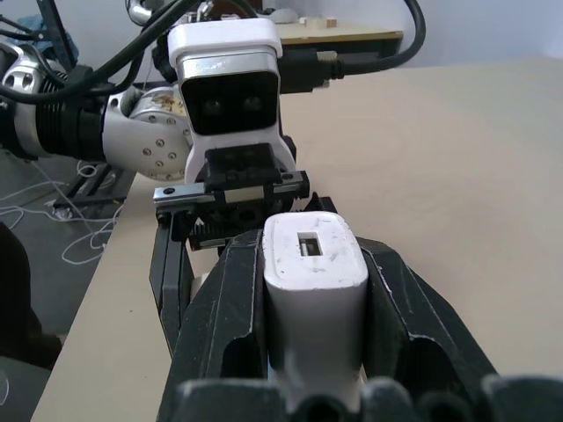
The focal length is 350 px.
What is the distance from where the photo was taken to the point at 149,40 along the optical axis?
0.15 metres

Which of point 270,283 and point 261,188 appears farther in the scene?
point 261,188

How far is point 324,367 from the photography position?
7.7cm

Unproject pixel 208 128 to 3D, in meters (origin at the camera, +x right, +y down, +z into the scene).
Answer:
(-0.034, -0.040, 0.172)

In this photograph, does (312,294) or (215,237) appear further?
(215,237)

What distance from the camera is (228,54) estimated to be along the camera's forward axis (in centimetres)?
14.1

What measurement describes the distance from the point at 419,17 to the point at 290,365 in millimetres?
199

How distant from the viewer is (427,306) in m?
0.06

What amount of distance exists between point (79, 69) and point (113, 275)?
0.475 ft

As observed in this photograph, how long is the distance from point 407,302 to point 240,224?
12.5cm

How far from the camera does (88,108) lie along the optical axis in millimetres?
239

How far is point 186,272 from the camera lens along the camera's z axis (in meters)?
0.15

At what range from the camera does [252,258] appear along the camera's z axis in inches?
3.00

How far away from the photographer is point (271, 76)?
0.14 m

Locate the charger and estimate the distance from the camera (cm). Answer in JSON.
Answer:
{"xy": [314, 291], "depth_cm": 6.7}

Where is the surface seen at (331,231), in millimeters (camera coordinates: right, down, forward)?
(13, 5, 82)

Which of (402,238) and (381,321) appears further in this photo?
(402,238)

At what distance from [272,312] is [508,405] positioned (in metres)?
0.04
